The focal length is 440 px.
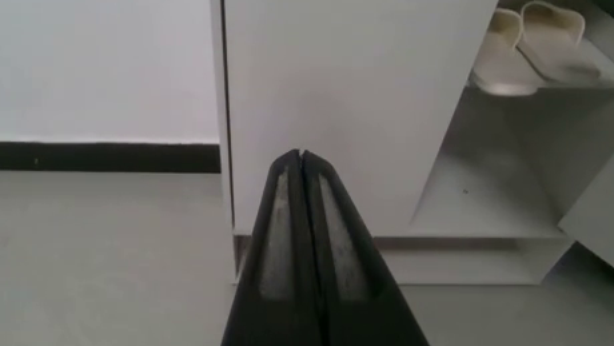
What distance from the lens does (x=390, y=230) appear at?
0.63m

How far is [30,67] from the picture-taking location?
0.70 meters

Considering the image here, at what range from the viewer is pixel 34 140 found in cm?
79.1

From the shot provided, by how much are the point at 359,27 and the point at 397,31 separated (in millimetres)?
36

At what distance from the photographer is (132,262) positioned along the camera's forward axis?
28.34 inches

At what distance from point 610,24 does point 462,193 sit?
0.29m

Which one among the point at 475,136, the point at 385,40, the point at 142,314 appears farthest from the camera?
the point at 475,136

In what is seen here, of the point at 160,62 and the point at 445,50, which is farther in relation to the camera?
the point at 160,62

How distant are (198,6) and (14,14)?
0.935ft

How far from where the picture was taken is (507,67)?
54.7 centimetres

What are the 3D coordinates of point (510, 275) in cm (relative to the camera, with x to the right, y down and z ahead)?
(34.3, 17.5, 77.4)

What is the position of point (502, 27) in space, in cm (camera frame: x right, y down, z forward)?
(24.9, -18.6, 59.1)

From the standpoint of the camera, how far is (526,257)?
0.79 metres

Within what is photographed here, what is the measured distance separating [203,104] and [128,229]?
262mm

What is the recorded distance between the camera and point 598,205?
2.027 feet

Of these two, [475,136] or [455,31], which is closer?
[455,31]

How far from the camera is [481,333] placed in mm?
714

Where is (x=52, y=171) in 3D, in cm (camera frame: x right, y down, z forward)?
(-51.2, -0.3, 83.7)

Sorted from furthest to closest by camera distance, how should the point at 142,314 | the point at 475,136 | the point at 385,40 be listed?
the point at 475,136 → the point at 142,314 → the point at 385,40

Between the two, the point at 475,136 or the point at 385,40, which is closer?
the point at 385,40

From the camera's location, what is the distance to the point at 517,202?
2.342 ft

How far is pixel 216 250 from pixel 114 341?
0.22 meters

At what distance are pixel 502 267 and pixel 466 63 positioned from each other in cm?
46.1
